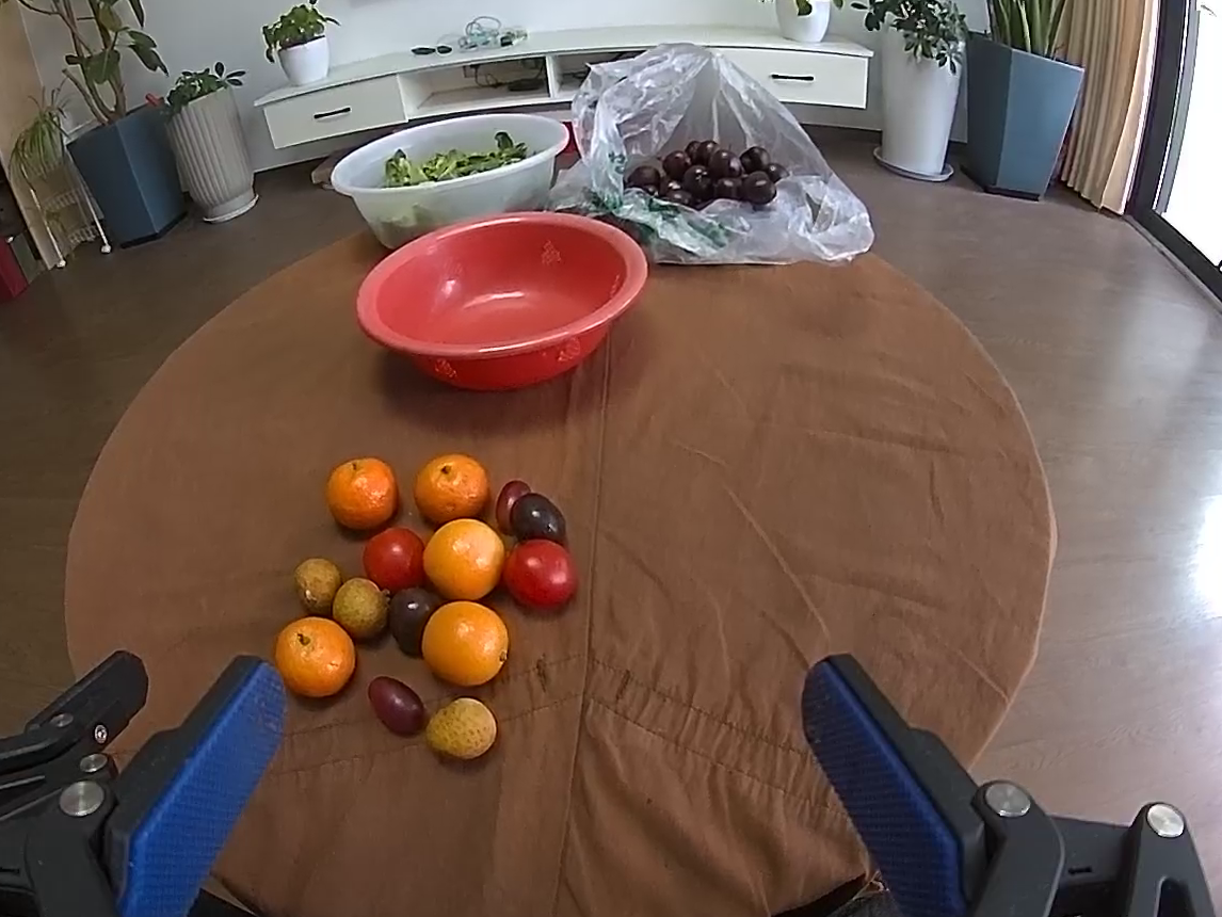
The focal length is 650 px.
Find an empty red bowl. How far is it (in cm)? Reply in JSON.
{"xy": [503, 295], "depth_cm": 50.0}
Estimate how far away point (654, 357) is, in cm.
43.1
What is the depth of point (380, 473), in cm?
34.3
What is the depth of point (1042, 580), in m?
0.267
